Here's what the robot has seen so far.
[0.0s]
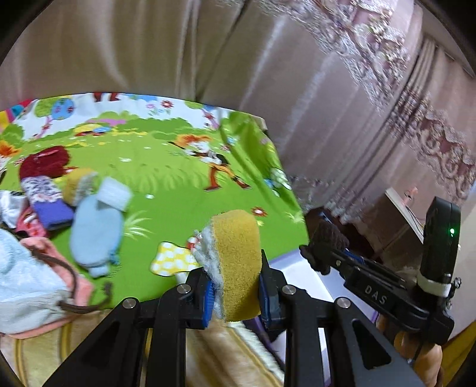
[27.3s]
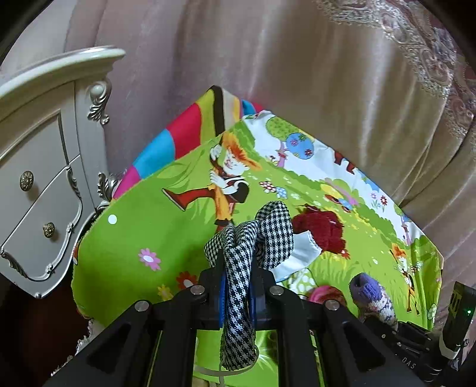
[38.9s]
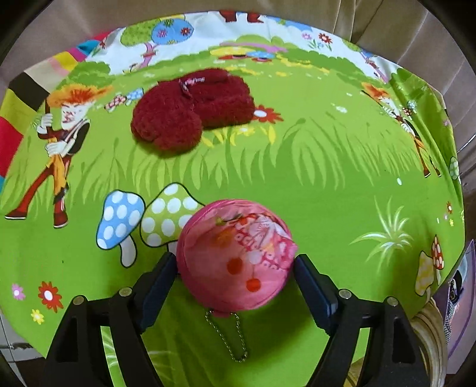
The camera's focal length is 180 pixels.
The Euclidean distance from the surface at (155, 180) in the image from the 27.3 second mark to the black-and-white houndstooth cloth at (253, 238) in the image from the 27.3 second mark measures 157 millimetres.
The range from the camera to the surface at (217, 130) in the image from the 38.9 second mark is 163 millimetres.
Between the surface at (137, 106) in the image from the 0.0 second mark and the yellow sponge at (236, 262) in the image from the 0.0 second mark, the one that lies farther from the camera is the surface at (137, 106) in the image from the 0.0 second mark.
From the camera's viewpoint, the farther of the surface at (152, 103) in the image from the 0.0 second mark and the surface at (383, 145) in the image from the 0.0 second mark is the surface at (383, 145) in the image from the 0.0 second mark.
